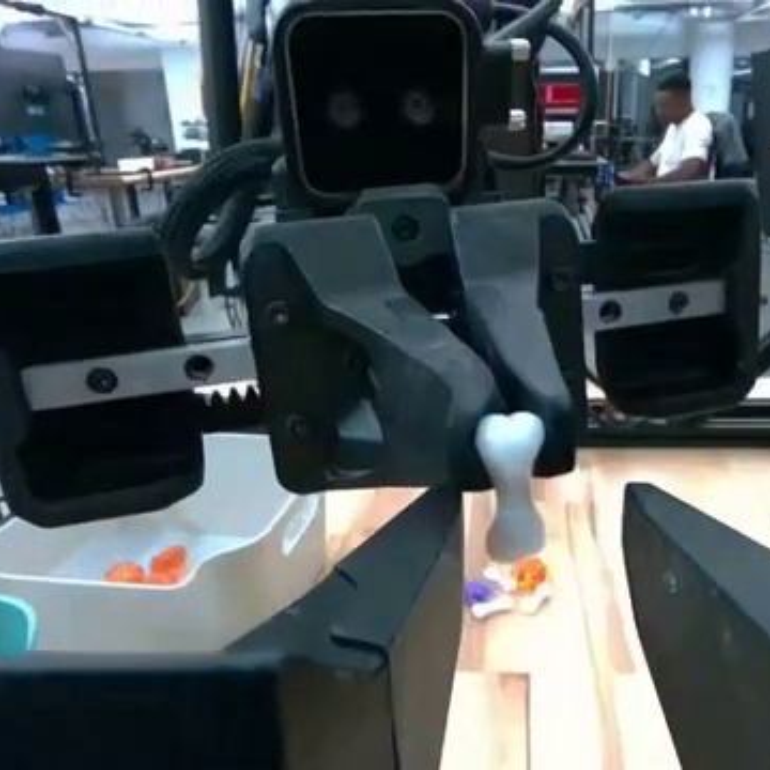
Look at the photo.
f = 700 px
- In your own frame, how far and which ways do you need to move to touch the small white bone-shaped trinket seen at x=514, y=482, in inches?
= left 0.2, up 0.4, back 0.4
